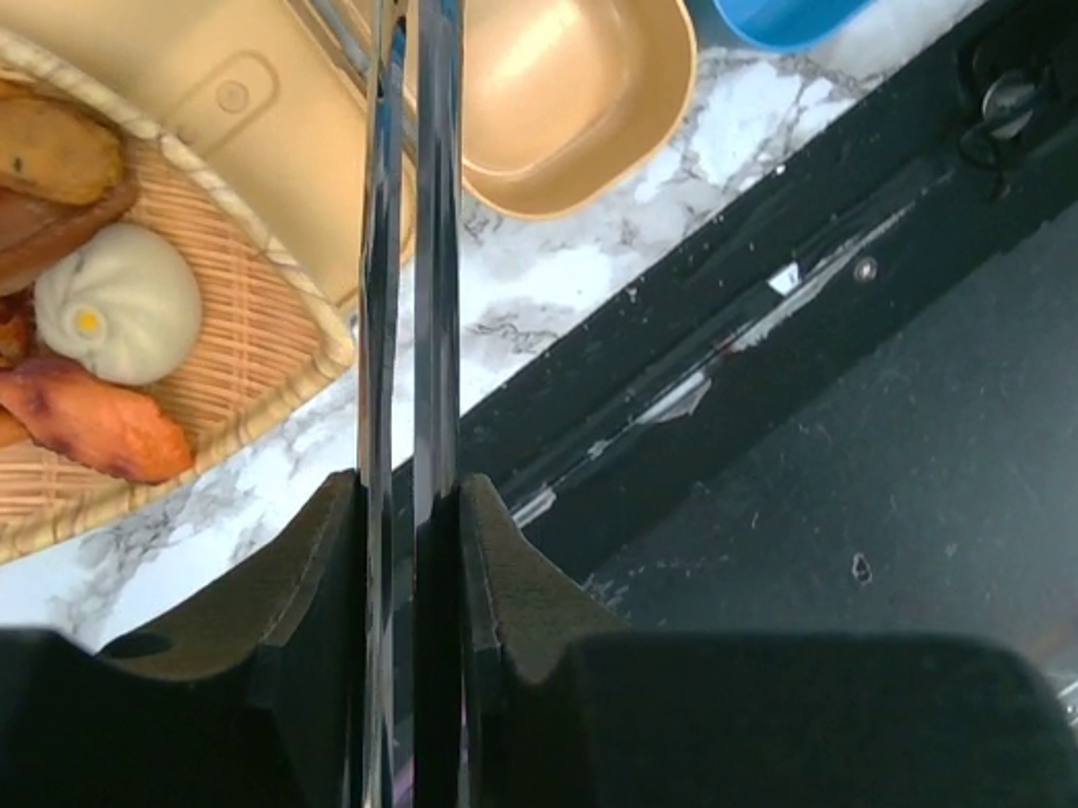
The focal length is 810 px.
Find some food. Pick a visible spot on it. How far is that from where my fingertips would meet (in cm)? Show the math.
Where the fingertips would meet: pixel (411, 491), depth ~ 14.9 cm
Food: pixel (118, 308), depth ~ 27.5 cm
Ahead = object depth - fingertip depth = 27.5 - 14.9 = 12.6 cm
Right of the fingertips ~ -10.6 cm
Down from the fingertips ~ -4.7 cm
Total distance = sqrt(ahead**2 + right**2 + down**2) = sqrt(12.6**2 + (-10.6)**2 + (-4.7)**2) = 17.1 cm
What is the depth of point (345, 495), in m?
0.129
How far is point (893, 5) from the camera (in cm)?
35.5
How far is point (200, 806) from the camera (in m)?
0.053
